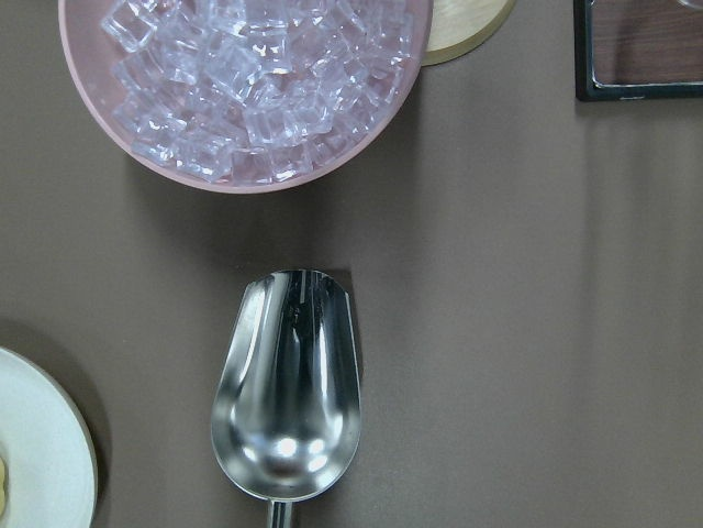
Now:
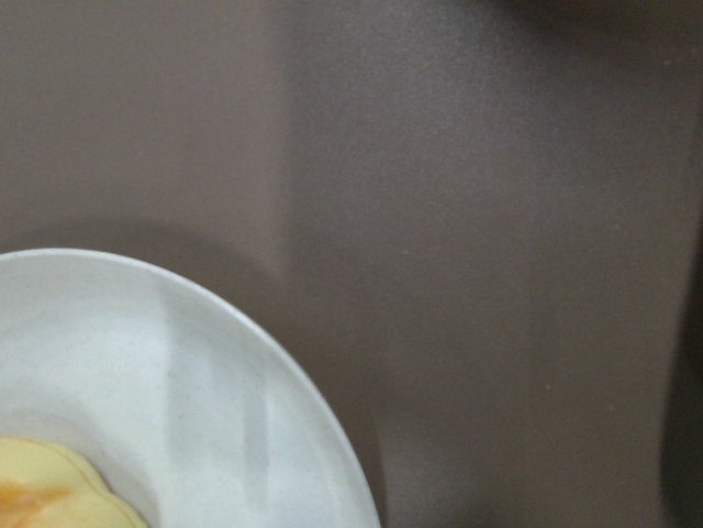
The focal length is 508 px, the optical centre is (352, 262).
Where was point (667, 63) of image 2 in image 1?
[234, 267]
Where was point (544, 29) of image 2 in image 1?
[185, 247]
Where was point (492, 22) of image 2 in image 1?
[164, 241]
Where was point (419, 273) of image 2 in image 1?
[128, 349]
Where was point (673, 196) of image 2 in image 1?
[233, 324]
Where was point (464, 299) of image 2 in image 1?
[147, 362]
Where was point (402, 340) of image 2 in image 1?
[120, 379]
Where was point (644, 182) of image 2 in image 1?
[222, 317]
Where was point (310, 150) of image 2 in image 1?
[82, 290]
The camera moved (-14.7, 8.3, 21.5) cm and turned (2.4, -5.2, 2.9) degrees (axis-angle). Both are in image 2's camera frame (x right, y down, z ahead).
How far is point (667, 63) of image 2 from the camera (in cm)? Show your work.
In image 1: (234, 267)
Lens distortion: small
Without the rotation = (234, 267) rotated by (-2.4, 5.2, -2.9) degrees = (282, 293)
Parallax in x = 282 − 667 = -385 px
Pixels from centre = 282 − 352 = -70 px
Depth = (focal length × move right − pixels from centre × move ahead) / parallax = (508 × (-14.7) − (-70) × 21.5) / (-385) = (-7467.6 − (-1505)) / (-385) = -5962.6 / (-385) = 15.5 cm
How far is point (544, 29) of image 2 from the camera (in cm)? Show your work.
In image 1: (185, 247)
Lens distortion: small
Without the rotation = (185, 247) rotated by (-2.4, 5.2, -2.9) degrees = (235, 276)
Parallax in x = 235 − 544 = -309 px
Pixels from centre = 235 − 352 = -117 px
Depth = (focal length × move right − pixels from centre × move ahead) / parallax = (508 × (-14.7) − (-117) × 21.5) / (-309) = (-7467.6 − (-2515.5)) / (-309) = -4952.1 / (-309) = 16.0 cm
